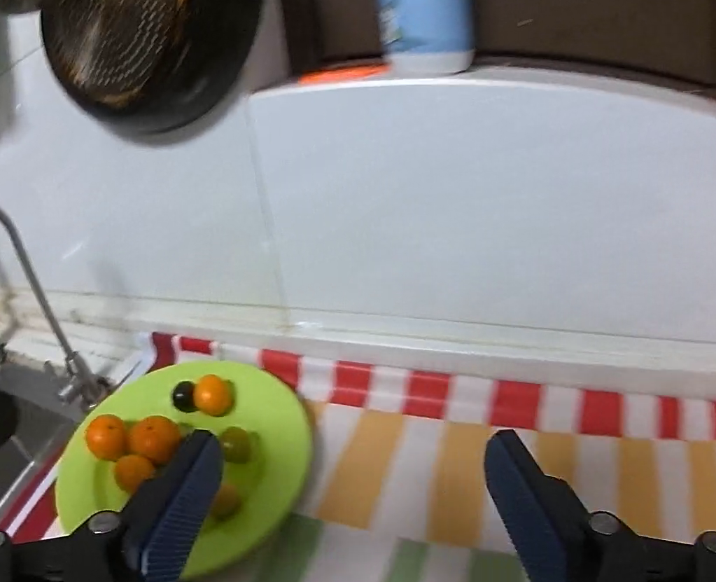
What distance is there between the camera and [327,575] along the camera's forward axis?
22.4 cm

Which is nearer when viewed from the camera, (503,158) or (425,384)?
(503,158)

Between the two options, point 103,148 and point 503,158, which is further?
point 103,148

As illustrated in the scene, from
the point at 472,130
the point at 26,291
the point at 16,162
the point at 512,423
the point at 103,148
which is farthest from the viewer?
the point at 26,291

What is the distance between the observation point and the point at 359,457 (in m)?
0.304

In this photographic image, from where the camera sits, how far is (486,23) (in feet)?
0.893

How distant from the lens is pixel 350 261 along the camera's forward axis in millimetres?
336

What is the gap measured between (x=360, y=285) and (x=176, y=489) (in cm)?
27.2

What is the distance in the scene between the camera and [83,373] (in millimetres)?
380

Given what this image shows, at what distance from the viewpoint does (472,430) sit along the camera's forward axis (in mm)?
316

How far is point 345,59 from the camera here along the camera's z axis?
316 millimetres

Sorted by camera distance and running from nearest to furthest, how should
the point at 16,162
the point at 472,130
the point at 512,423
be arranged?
the point at 472,130 < the point at 512,423 < the point at 16,162

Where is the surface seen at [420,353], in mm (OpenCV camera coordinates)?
(51, 50, 345)

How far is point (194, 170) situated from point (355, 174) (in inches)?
5.40

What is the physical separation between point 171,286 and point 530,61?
38.2 cm

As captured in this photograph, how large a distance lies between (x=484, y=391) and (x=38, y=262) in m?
0.554

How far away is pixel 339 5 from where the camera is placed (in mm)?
291

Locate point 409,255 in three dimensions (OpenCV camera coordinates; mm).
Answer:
(38, -26, 320)

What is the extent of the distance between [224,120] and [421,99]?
0.147 meters

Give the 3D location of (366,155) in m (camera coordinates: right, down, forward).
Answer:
(0.006, -0.093, 0.287)

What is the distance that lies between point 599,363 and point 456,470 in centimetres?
14.2

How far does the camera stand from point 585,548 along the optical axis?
64 mm

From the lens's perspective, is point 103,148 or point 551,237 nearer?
point 551,237
